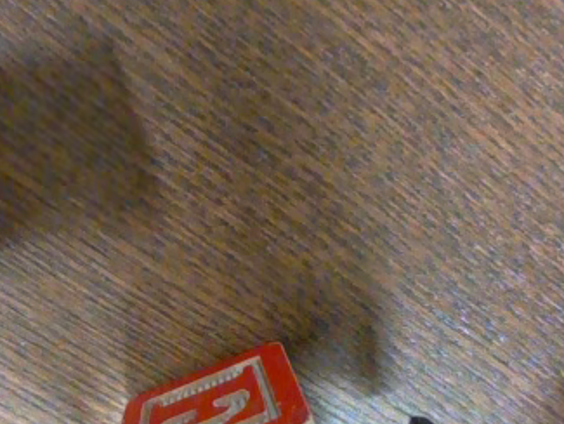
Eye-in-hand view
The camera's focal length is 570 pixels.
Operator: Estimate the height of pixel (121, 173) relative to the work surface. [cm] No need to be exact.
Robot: 0
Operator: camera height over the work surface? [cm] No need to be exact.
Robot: 10
